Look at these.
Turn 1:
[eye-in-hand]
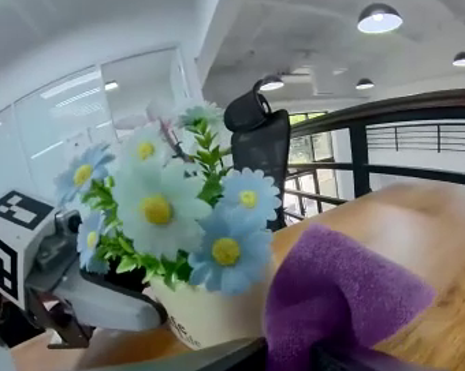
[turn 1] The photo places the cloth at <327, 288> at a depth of 82 mm.
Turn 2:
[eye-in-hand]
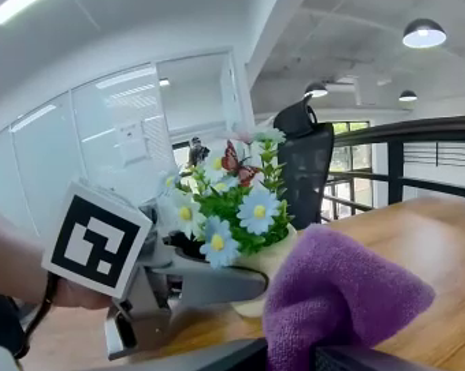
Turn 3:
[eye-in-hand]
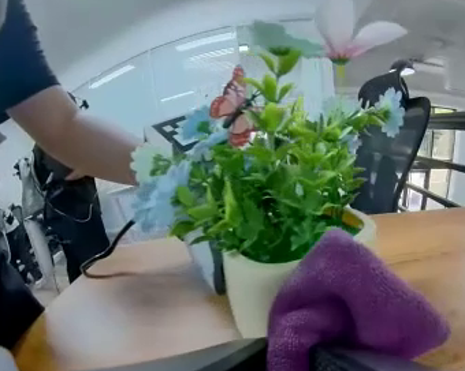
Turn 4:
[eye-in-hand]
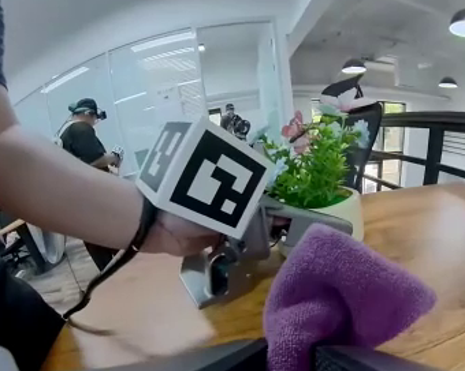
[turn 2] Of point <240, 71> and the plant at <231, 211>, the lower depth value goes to the plant at <231, 211>.
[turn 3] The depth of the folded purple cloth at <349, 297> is 75 mm.
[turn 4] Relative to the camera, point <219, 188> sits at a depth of 145 mm.
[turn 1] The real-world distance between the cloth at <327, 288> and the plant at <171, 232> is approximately 85 mm.
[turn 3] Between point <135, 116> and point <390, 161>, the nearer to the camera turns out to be point <390, 161>.
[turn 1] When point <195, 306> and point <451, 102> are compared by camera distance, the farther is point <451, 102>.
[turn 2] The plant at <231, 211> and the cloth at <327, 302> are 110 mm apart.
